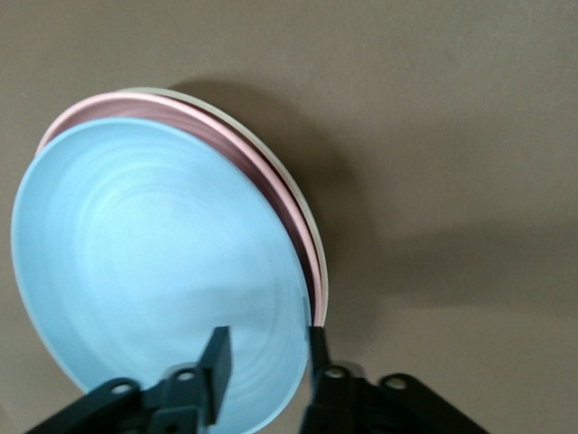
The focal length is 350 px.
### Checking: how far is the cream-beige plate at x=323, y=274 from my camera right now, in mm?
~172 mm.

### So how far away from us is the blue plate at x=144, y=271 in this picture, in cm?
~22 cm.

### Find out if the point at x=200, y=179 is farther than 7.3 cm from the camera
Yes.

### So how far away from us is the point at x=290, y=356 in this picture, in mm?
~183 mm.

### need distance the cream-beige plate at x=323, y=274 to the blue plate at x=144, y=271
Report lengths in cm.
~12 cm.

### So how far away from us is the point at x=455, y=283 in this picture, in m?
~0.18 m.

